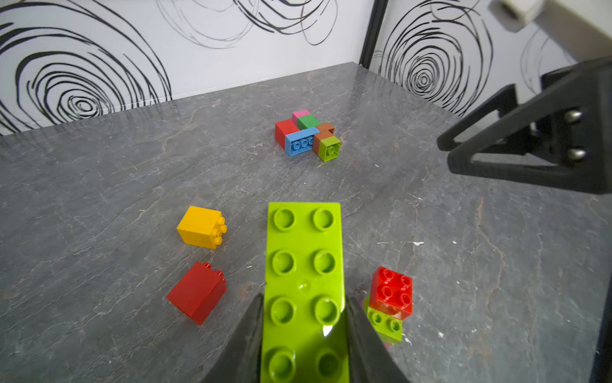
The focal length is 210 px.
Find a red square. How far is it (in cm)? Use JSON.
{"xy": [392, 285], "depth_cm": 19.5}
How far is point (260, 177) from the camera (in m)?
0.347
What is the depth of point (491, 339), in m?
0.228
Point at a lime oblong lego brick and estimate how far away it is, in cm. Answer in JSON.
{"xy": [304, 315], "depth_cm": 7.9}
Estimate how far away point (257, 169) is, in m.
0.358
